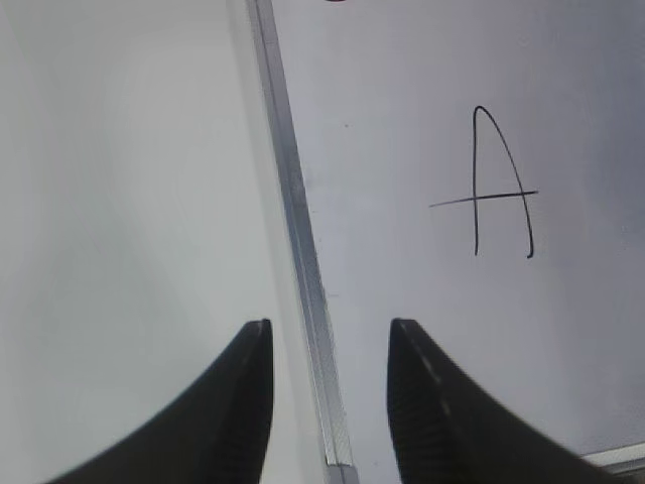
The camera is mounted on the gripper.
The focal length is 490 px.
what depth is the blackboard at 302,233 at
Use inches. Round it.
15 inches

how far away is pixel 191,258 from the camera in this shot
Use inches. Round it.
15 inches

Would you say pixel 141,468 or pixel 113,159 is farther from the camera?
Pixel 113,159

